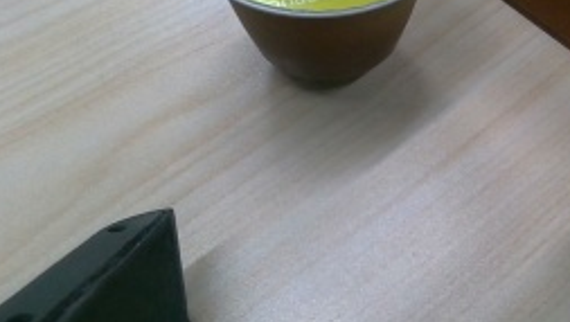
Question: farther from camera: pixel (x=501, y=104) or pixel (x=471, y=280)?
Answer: Pixel (x=501, y=104).

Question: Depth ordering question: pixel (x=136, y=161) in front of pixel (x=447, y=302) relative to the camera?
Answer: No.

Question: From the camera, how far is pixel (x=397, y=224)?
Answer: 106 millimetres.

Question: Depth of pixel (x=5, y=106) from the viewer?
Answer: 137 millimetres.

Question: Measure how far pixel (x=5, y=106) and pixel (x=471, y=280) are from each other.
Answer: 122 millimetres.

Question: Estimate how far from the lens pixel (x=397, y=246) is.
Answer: 103 millimetres.

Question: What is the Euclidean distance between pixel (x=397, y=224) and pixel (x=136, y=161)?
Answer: 64 millimetres.

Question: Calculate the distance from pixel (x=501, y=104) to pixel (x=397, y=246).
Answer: 47 millimetres.

